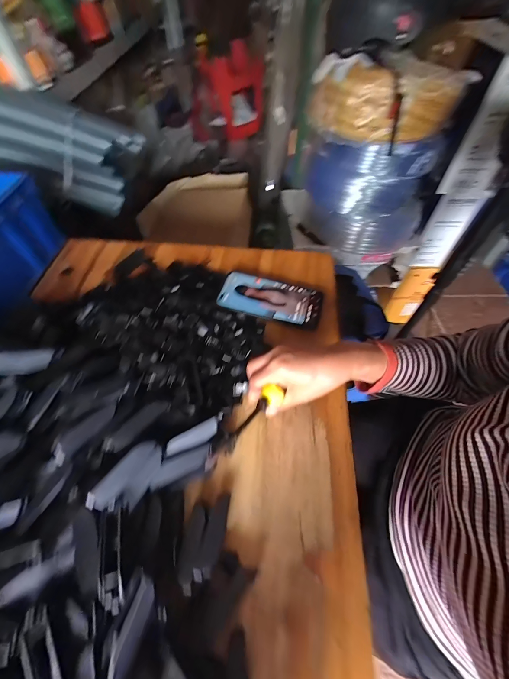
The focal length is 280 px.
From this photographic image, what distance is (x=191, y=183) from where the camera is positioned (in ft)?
3.48

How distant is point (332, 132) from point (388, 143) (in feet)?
0.46

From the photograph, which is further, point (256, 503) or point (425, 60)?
point (425, 60)

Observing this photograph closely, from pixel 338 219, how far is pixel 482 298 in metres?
1.10

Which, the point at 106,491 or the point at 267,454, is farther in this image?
the point at 267,454

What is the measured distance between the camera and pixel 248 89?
2221 mm

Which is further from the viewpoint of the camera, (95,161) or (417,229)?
(417,229)

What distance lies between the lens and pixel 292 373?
0.988 feet

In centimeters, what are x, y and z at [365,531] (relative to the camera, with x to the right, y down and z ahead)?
(15.5, 26.9, 39.0)

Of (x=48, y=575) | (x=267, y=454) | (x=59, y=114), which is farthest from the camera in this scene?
(x=59, y=114)

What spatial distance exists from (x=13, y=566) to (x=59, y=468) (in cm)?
7.3

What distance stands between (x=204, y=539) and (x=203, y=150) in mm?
2153

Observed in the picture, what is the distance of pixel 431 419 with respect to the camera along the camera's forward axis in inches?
16.88

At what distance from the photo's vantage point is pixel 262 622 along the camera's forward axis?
9.71 inches

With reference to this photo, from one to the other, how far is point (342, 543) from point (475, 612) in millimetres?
114

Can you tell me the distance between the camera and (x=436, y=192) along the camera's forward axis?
0.82 m

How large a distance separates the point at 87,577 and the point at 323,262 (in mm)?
504

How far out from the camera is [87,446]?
0.931 feet

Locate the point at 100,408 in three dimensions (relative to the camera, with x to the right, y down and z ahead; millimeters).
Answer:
(-168, 75, 302)

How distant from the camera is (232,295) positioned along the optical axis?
1.462 ft

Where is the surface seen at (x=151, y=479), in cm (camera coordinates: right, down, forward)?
(-10.3, 14.1, 28.0)

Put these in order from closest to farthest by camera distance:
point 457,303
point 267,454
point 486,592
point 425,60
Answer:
point 486,592, point 267,454, point 425,60, point 457,303

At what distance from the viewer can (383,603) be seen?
36.3 centimetres
